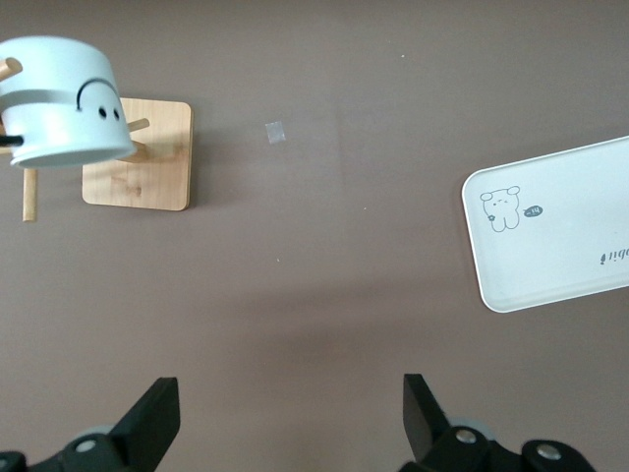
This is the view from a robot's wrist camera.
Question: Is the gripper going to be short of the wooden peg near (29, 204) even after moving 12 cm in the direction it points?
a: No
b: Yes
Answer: b

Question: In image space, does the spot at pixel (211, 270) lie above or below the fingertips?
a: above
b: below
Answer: a

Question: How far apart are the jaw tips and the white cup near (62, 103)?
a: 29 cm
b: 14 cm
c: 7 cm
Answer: a

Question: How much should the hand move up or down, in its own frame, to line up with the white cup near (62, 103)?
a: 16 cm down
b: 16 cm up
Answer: b

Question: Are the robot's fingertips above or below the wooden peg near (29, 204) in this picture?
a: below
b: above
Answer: a

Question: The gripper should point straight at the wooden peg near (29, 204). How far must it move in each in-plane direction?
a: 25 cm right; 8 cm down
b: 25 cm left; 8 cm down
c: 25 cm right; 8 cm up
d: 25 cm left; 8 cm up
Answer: d

